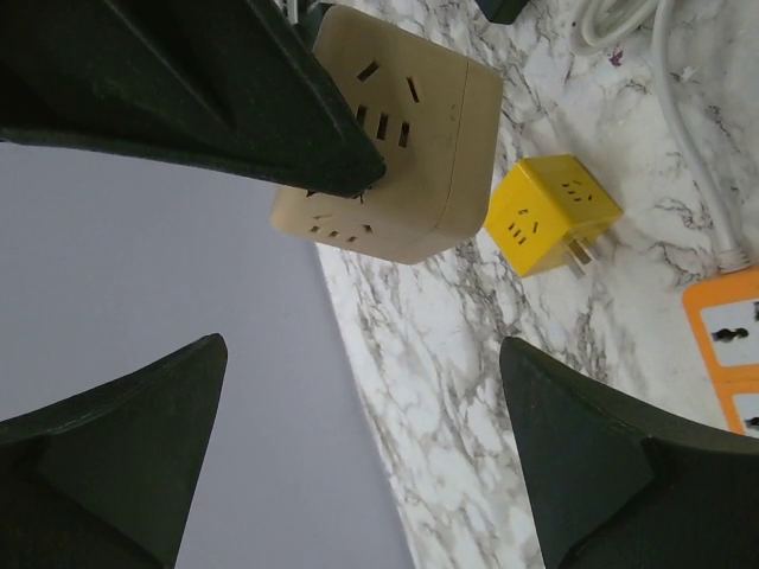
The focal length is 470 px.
[request] Does moving the beige cube plug adapter at (425, 101) leftward, as the camera sees it, eat into the gap between it and the yellow cube adapter at (552, 210)?
[reply] No
[request] If I poke the left side of the yellow cube adapter at (552, 210), as seen in the image, does it move closer to the beige cube plug adapter at (425, 101)?
[reply] No
[request] Would the yellow cube adapter at (552, 210) need a longer hook than the beige cube plug adapter at (425, 101) to pull it in to the camera?
[reply] Yes
